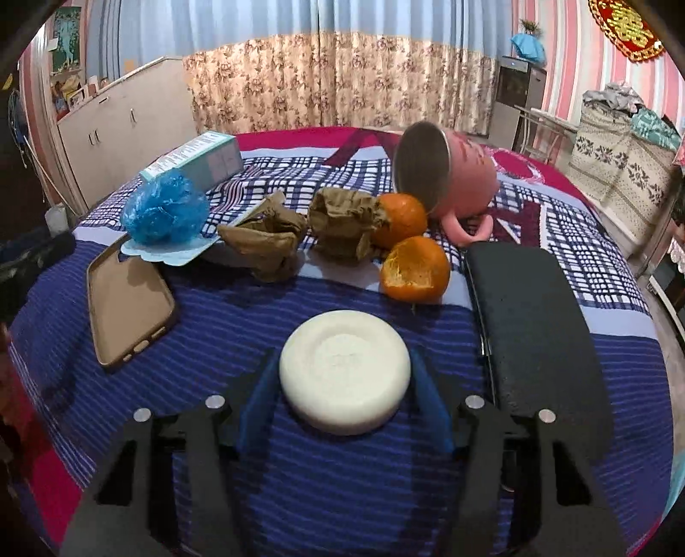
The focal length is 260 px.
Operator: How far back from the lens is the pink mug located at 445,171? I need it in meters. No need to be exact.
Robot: 0.16
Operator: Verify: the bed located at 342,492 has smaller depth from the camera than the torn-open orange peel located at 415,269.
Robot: yes
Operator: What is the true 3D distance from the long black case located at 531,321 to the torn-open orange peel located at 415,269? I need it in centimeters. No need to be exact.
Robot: 7
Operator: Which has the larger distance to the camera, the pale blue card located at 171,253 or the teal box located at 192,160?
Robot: teal box
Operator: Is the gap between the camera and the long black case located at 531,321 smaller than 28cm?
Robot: yes
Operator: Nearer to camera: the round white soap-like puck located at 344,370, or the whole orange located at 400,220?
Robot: round white soap-like puck
